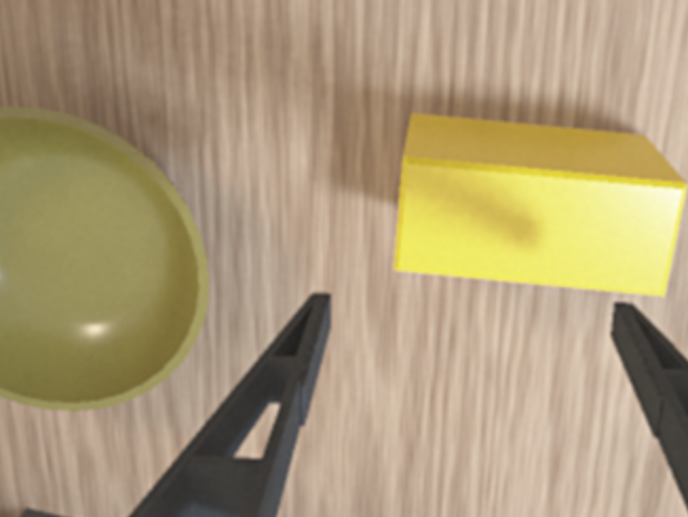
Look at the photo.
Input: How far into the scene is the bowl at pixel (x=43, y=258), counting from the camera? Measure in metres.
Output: 0.270 m
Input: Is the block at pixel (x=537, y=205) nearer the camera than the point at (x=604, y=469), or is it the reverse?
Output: the block at pixel (x=537, y=205)
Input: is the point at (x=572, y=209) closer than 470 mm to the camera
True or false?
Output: true
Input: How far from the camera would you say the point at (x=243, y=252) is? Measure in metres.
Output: 0.265 m
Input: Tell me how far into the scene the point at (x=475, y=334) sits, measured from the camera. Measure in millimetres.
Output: 267 mm
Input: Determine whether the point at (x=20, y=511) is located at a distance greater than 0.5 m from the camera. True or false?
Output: false
